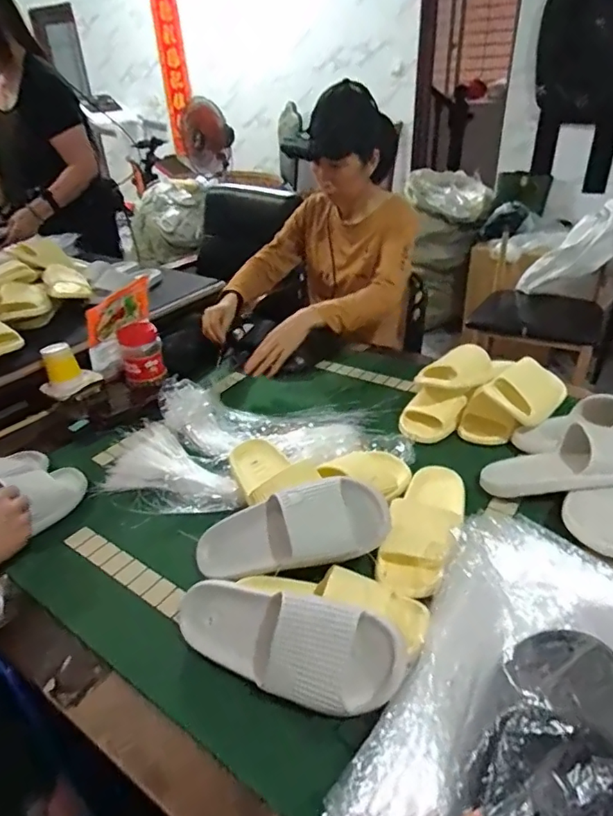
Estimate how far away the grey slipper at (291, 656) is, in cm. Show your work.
Opposite edges: (178, 612), (402, 681)
Physical span across the line of sight ≈ 25.4 cm
Span in pixels = √((402 − 178)² + (681 − 612)²) = 234 px
Focal length ≈ 520 px
Depth = focal length × physical span ÷ span in pixels = 520 × 25.4 ÷ 234 = 56.4 cm
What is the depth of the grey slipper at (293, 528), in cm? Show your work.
Opposite edges: (196, 545), (389, 514)
Physical span across the line of sight ≈ 25.9 cm
Span in pixels = √((389 − 196)² + (545 − 514)²) = 195 px
Depth = focal length × physical span ÷ span in pixels = 520 × 25.9 ÷ 195 = 69.1 cm
